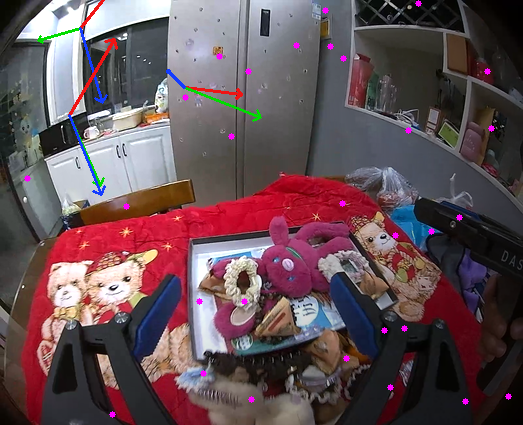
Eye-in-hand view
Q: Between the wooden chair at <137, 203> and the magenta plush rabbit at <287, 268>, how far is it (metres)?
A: 0.497 meters
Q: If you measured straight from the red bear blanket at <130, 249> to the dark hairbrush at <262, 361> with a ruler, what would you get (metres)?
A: 0.333 meters
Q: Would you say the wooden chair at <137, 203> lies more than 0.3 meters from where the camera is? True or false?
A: True
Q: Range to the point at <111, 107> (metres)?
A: 1.367 meters
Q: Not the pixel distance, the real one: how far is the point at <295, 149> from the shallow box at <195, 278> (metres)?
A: 1.182 meters
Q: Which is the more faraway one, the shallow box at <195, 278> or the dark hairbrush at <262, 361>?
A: The shallow box
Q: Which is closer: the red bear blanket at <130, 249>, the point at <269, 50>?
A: The red bear blanket at <130, 249>
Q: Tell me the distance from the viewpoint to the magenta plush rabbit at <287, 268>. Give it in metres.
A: 0.276 meters
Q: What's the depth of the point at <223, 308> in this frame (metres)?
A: 0.247 meters
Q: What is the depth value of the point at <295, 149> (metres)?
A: 1.283 meters
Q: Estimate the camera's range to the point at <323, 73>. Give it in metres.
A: 1.004 meters
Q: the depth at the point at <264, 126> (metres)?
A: 1.135 meters
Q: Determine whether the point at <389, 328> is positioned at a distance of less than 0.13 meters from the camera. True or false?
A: True
